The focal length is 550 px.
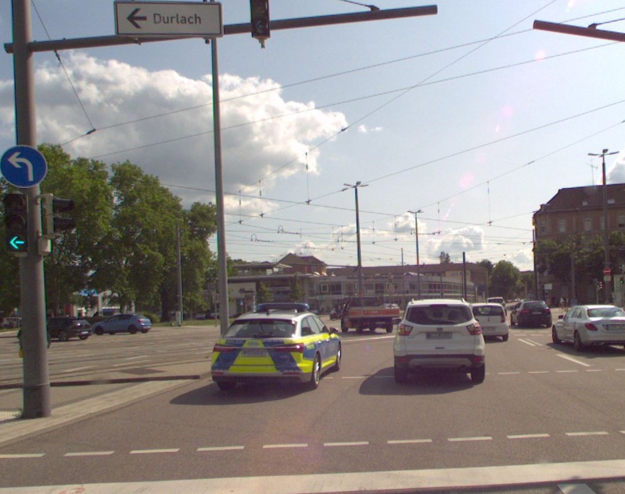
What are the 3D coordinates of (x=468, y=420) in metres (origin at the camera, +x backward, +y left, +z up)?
(-6.86, -2.07, -2.25)

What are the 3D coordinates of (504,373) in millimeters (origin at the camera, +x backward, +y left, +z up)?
(-11402, -4245, -2731)

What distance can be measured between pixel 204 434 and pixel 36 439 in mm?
1959

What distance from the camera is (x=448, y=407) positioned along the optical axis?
7.76m

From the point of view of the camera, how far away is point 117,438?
22.1ft

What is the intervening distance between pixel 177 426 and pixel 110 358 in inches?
519

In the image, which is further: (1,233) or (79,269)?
(79,269)

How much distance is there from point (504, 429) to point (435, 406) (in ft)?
6.09

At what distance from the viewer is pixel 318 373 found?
10.6 metres

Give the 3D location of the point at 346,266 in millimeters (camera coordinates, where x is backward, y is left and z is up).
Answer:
(-57391, -3877, -2097)

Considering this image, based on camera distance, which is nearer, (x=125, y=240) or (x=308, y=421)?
(x=308, y=421)

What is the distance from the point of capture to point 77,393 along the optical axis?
1091 cm

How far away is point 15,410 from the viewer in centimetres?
905

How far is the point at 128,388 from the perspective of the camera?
11.1 meters

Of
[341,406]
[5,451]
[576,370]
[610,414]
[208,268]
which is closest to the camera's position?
[5,451]

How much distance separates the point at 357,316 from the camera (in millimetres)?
27547

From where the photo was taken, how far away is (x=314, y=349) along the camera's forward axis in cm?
1015

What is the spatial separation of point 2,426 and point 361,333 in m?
20.8

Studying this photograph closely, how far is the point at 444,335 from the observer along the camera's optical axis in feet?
32.4

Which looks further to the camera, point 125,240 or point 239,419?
point 125,240

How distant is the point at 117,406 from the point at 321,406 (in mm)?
3175

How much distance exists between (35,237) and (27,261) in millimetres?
7654

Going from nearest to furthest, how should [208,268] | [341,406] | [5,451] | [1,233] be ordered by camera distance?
[5,451], [341,406], [1,233], [208,268]
